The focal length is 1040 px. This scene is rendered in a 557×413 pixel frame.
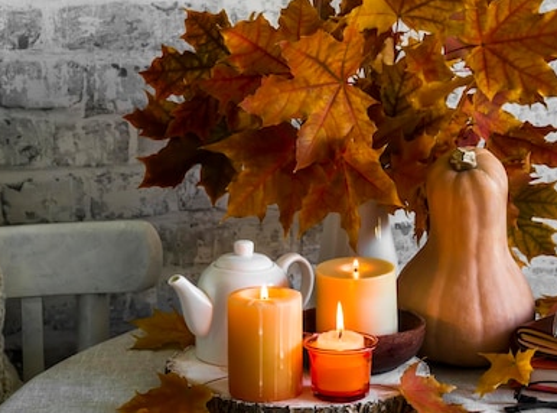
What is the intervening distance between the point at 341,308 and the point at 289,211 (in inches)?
4.8

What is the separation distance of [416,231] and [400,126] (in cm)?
22

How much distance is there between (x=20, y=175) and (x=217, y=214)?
30 centimetres

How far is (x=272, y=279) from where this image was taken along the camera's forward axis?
1.13 m

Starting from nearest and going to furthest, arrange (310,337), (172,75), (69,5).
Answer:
(310,337) < (172,75) < (69,5)

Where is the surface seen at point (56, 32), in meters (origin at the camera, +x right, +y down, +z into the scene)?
(-0.32, -0.25, 1.51)

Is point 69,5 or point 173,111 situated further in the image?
point 69,5

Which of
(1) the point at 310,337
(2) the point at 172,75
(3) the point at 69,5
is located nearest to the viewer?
(1) the point at 310,337

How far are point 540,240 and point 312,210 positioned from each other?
0.36m

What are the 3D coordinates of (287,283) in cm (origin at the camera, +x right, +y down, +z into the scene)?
(1, 9, 115)

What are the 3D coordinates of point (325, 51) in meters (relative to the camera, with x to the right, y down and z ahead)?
(0.05, -0.16, 1.06)

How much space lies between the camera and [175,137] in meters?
1.29

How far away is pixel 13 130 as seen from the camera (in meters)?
1.52

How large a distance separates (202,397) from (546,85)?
19.1 inches

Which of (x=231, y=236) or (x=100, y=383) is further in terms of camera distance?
(x=231, y=236)

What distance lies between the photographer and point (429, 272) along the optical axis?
1.18m

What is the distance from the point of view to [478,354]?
116cm

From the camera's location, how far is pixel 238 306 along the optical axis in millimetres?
1041

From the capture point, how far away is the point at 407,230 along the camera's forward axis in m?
1.68

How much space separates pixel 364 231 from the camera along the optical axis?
4.04ft

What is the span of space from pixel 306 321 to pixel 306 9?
1.13 ft

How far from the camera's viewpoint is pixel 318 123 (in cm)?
107

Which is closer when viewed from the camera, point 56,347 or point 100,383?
point 100,383
